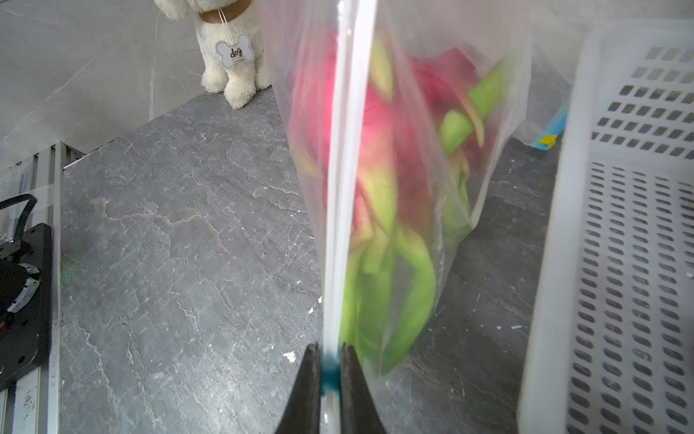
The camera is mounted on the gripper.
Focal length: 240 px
how far away is the teal slider @ column 330, row 372 from the camera in this shot
A. 1.6 in B. 3.2 in
Answer:
B
please estimate depth for the surface at column 402, row 417
A. 7.1 in B. 2.3 in C. 4.1 in
Answer:
A
Pick the farther one: the surface at column 618, row 344 or the surface at column 78, row 128.
A. the surface at column 618, row 344 B. the surface at column 78, row 128
Answer:
B
